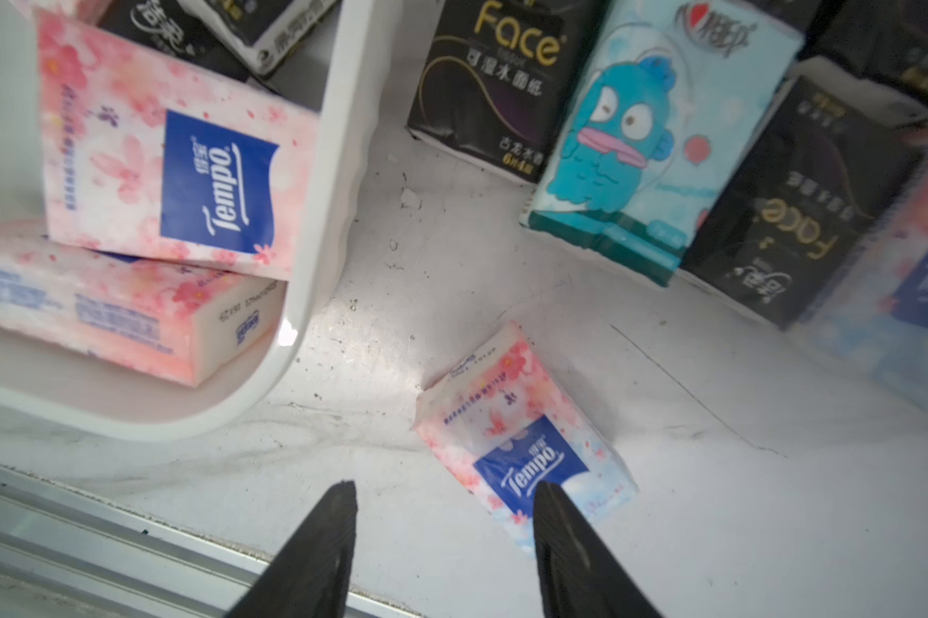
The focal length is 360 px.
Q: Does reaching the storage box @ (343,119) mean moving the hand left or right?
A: left
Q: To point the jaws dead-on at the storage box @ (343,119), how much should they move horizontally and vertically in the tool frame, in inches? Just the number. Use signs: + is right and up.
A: [-0.8, 3.4]
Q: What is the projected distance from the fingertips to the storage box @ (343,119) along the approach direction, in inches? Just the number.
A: 0.7
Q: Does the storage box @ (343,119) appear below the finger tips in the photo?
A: no
